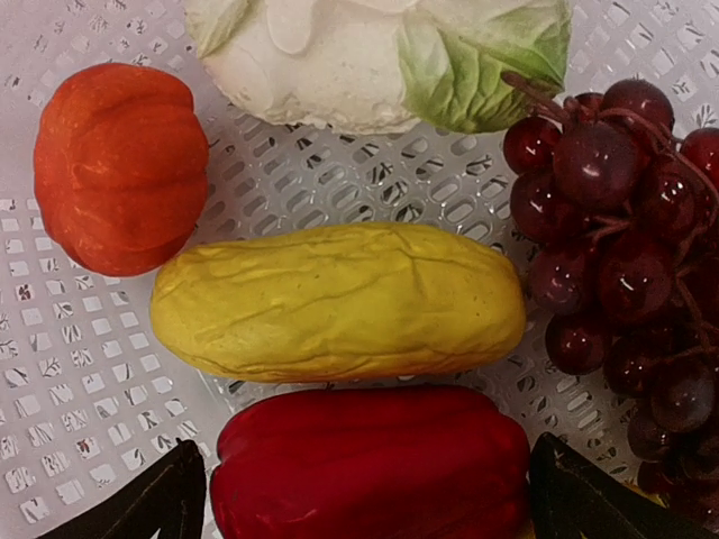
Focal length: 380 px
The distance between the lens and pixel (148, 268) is 12.0 centimeters.
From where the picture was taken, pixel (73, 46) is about 19.2 centimeters away.
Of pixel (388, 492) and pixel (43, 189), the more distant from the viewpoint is pixel (43, 189).
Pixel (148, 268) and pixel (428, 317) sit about 9.6 centimeters from each other.
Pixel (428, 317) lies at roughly 8.8 centimeters from the camera.
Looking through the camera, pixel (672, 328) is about 8.9 centimeters away.
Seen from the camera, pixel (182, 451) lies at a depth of 8.4 centimeters.
